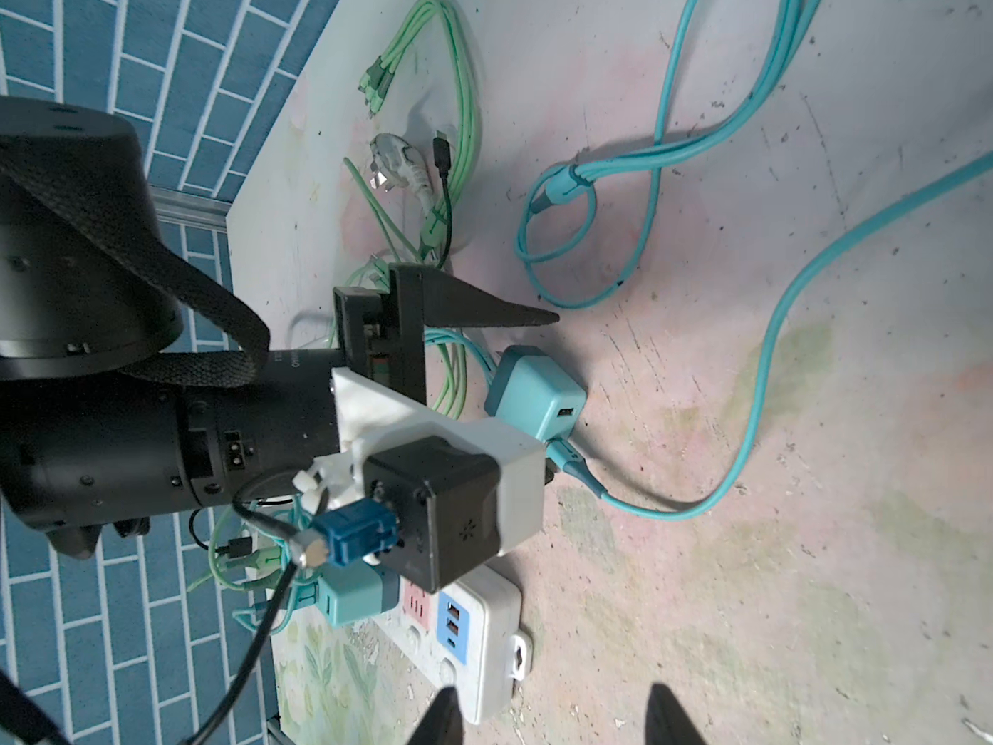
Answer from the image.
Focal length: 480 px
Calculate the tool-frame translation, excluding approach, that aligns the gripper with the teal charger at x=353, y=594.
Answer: In the end effector's frame, pointing the fingers straight at the teal charger at x=353, y=594 calls for a shift of 125 millimetres left and 146 millimetres down.
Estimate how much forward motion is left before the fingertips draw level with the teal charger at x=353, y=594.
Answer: 181 millimetres ahead.
